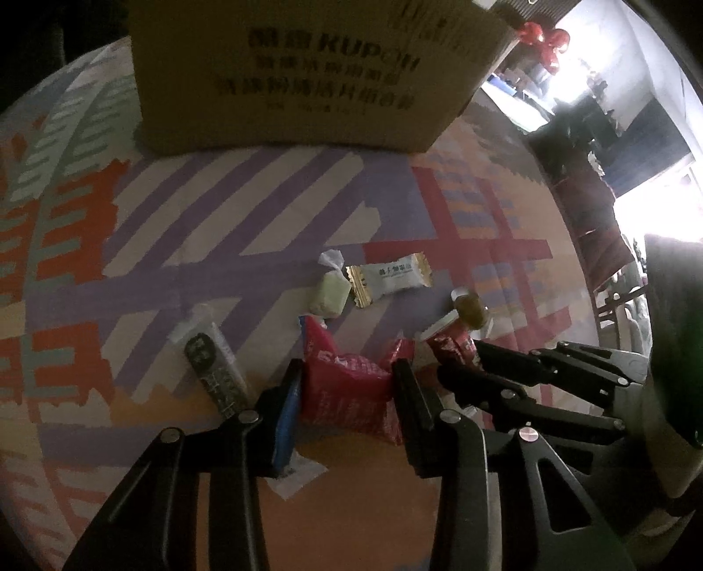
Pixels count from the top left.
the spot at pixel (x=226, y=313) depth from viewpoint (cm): 14
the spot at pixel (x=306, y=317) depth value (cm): 12
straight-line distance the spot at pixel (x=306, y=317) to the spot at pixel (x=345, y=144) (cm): 16
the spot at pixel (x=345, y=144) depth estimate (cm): 20
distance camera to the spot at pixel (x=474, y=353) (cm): 15
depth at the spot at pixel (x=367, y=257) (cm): 17
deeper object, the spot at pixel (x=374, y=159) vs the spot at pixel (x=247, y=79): spot at pixel (x=374, y=159)
